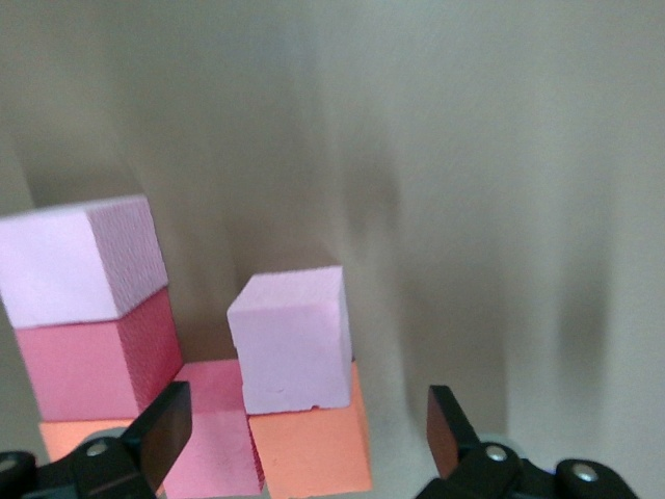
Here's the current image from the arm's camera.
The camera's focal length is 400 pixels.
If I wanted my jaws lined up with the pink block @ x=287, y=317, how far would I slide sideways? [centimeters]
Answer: left by 1.4 cm
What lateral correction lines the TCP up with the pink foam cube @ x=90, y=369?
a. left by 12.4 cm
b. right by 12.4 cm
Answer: a
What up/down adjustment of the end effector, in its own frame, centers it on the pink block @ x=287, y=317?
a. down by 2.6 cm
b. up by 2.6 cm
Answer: b
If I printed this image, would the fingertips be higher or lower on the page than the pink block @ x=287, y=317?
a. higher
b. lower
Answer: b
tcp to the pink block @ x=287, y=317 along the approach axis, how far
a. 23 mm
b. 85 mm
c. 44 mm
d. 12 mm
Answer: c
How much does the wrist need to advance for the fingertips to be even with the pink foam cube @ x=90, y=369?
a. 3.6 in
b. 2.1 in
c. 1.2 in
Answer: b
